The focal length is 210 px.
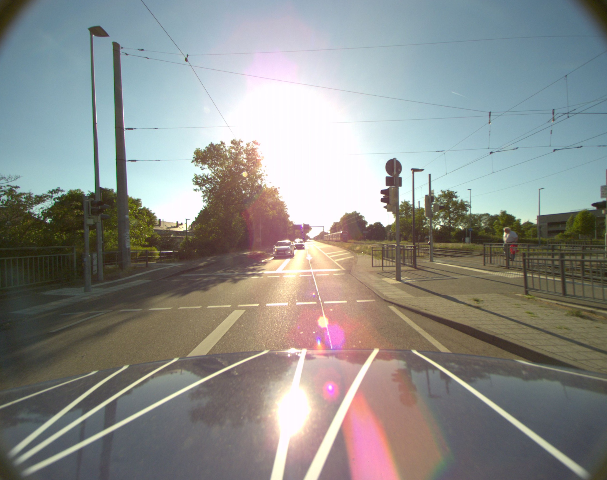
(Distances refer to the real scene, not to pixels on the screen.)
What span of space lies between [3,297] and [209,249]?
13.7 metres

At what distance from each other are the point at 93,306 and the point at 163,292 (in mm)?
1761

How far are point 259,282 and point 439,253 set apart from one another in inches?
603

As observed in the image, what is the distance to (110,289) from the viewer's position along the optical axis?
8.16 meters

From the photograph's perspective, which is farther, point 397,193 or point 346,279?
point 346,279

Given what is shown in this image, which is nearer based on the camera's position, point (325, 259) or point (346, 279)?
point (346, 279)

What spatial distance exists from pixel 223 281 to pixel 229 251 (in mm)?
15985

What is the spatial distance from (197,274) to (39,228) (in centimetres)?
638

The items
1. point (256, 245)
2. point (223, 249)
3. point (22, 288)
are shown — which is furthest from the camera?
point (256, 245)

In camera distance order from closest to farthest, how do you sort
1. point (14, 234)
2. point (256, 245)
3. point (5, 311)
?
1. point (5, 311)
2. point (14, 234)
3. point (256, 245)

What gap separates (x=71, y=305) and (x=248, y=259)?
1201cm

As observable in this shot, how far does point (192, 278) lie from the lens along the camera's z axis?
1022 cm

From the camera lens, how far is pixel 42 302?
20.9 feet

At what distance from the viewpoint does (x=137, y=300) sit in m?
6.64

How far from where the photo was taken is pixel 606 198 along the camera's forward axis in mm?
10731

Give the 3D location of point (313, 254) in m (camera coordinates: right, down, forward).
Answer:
(0.84, 1.22, 21.01)

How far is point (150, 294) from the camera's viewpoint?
7418 mm

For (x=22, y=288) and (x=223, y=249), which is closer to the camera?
(x=22, y=288)

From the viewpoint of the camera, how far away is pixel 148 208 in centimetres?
3988

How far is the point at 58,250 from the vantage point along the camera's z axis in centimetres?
834

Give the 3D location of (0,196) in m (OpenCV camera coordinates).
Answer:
(-11.30, -1.71, 7.93)

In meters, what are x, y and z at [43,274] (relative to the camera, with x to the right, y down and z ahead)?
(-8.96, 1.10, 7.33)

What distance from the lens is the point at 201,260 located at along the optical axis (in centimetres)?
1702
